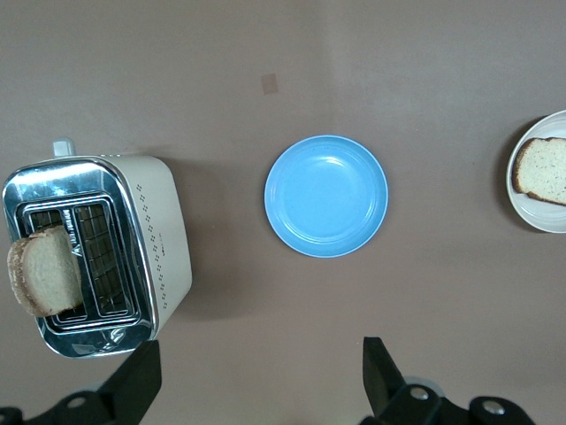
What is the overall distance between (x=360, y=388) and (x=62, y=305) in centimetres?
51.7

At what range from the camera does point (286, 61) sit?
538 mm

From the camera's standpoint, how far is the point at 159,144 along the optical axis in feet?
1.84

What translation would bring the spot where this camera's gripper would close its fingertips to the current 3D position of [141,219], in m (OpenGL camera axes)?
(-0.165, 0.059, -0.251)

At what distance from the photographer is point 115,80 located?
1.784ft

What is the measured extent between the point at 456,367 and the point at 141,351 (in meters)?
0.66

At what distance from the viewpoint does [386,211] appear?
58.0 cm

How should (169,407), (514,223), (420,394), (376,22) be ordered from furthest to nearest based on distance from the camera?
1. (169,407)
2. (514,223)
3. (376,22)
4. (420,394)

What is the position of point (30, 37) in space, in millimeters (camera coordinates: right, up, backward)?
(-399, 279, -533)

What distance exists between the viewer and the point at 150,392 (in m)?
0.14

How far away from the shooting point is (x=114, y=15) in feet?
1.73

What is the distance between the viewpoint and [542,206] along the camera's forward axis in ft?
1.86

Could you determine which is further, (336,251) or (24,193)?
(336,251)

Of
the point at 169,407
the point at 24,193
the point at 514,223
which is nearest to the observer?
the point at 24,193

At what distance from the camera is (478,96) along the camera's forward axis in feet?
1.79

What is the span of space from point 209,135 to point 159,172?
104mm

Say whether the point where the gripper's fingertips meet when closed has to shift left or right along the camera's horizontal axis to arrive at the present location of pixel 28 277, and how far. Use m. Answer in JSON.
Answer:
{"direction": "left", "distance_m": 0.269}

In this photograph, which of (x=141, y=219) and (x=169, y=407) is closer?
(x=141, y=219)

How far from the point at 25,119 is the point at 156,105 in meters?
0.22

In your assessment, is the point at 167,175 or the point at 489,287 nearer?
the point at 167,175

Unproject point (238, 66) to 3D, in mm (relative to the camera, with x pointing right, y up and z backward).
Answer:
(-75, 236, -540)

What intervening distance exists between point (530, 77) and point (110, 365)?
87.8 cm

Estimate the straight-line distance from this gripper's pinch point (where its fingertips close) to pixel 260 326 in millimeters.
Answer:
476

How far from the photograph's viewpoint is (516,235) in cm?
58.7

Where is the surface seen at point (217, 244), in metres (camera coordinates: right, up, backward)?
(-0.117, -0.049, -0.591)

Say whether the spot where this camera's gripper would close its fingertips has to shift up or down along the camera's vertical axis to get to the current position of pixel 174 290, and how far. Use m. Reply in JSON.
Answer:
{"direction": "down", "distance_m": 0.045}

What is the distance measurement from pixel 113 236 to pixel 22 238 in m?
0.10
